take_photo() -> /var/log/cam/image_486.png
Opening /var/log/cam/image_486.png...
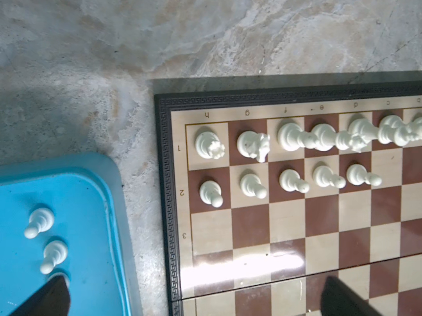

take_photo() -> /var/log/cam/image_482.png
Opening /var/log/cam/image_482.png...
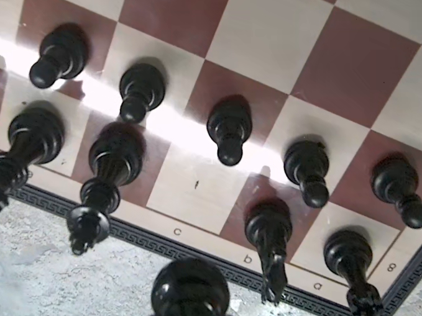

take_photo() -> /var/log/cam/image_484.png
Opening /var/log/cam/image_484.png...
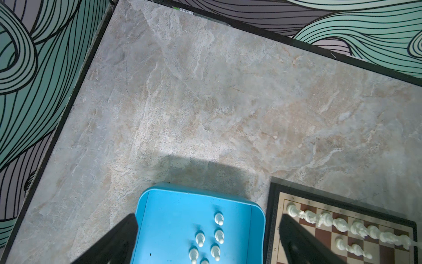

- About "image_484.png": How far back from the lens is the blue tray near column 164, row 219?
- 25.1 centimeters
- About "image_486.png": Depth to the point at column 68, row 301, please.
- 9.6 centimeters
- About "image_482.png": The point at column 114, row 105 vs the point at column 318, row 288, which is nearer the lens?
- the point at column 114, row 105
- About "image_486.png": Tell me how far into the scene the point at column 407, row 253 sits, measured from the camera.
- 25.7 centimeters
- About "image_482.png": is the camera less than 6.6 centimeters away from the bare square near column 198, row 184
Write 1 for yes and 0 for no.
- 0
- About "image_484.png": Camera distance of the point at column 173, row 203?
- 25.7 centimeters
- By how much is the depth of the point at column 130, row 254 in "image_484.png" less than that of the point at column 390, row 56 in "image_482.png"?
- 5.1 centimeters
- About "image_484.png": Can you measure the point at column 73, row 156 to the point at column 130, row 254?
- 25.9 centimeters
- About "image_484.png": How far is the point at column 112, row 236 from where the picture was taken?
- 7.3 centimeters
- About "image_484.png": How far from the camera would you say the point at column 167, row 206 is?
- 25.5 centimeters
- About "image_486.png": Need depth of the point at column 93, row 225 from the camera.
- 19.6 centimeters
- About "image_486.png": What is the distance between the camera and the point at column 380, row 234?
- 24.6 centimeters
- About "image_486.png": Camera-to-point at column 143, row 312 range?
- 22.0 centimeters
